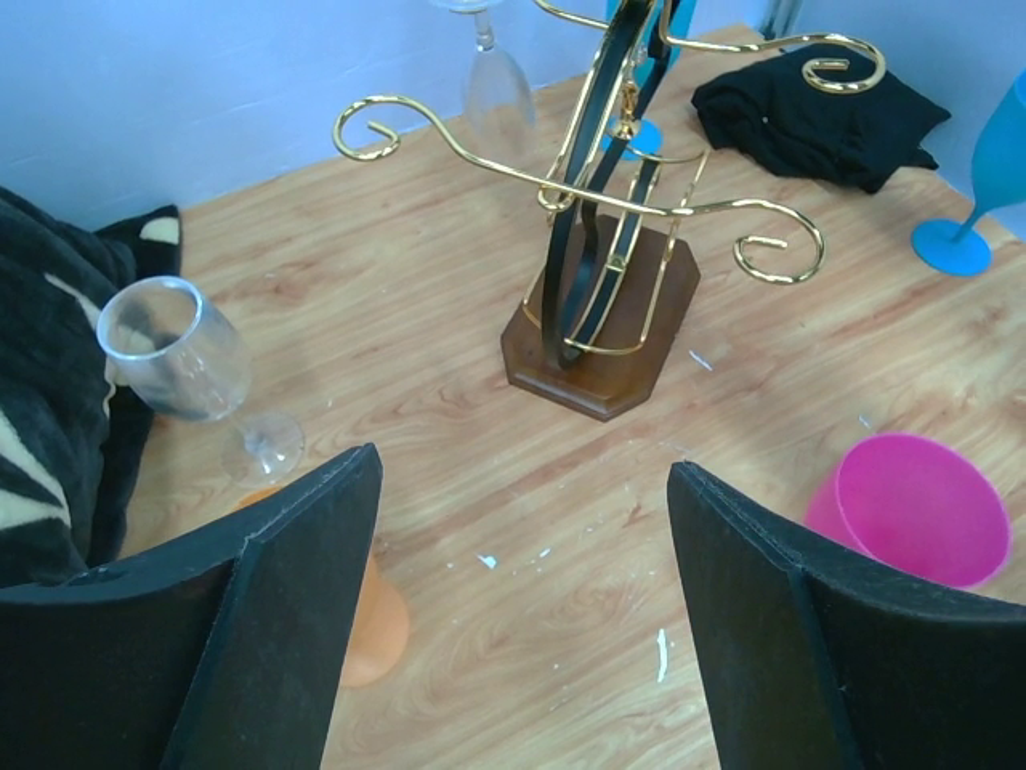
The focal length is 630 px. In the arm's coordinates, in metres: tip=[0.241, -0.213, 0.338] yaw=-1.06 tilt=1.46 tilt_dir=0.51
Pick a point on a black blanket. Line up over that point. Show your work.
Black blanket: at (48, 401)
Spot straight below the gripper: (521, 683)
Gap right in the picture ≈ -0.290 m
Gap up in the picture ≈ 0.128 m
Picture right, in the arm's axes = (cos(yaw), sin(yaw)) = (cos(-1.06), sin(-1.06)) = (0.489, -0.872)
Picture up, in the arm's axes = (-sin(yaw), cos(yaw)) = (0.872, 0.489)
Move = gap right × picture right + gap up × picture up = -0.290 × (0.489, -0.872) + 0.128 × (0.872, 0.489) = (-0.030, 0.315) m
Goal = tip + move = (0.241, -0.213) + (-0.030, 0.315) = (0.211, 0.102) m
Distance to move = √((-0.030)² + 0.315²) = 0.316 m
Lined up before the move (within 0.02 m)? 0.316 ≥ 0.02, so no
